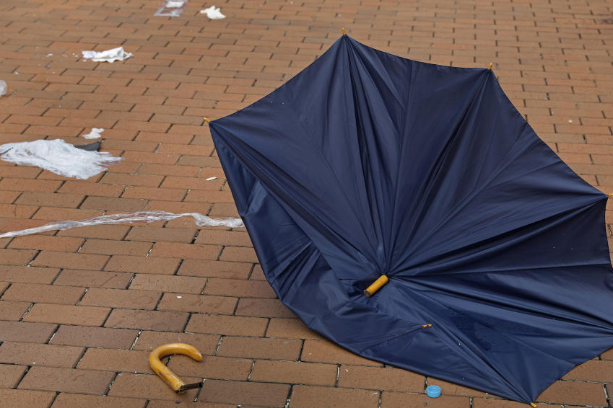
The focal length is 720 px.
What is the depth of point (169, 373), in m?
3.148
